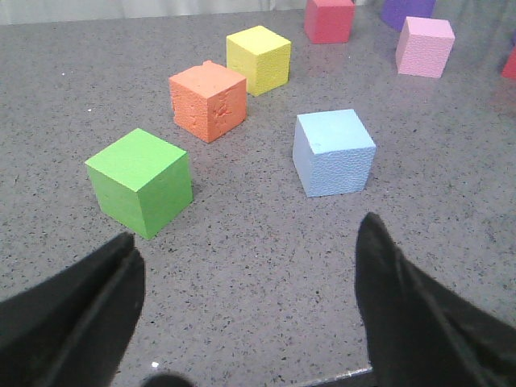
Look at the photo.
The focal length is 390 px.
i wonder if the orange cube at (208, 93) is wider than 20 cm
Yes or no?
No.
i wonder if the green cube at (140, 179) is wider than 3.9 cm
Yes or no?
Yes.
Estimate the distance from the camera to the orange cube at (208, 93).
Estimated at 41.5 cm.
